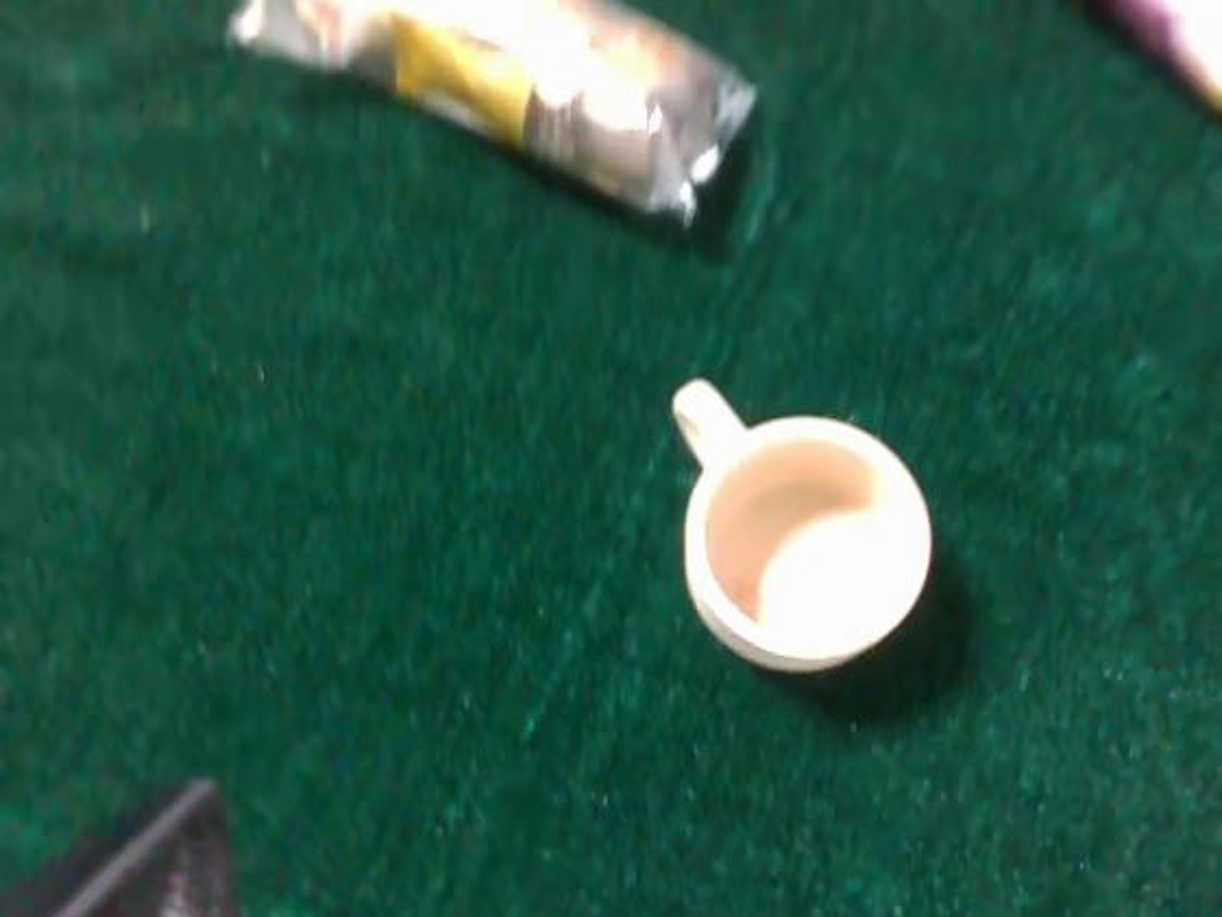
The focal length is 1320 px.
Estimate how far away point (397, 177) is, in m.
0.360
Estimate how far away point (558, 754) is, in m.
0.326
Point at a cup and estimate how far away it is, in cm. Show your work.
Location: (807, 532)
Opposite edges: (798, 416), (816, 670)
Apparent span = sqrt((816 - 798)^2 + (670 - 416)^2) = 255 px
Physical span: about 5.8 cm
Depth = focal length * physical span / apparent span = 1320 * 5.8 / 255 = 30.0 cm
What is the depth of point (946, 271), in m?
0.355
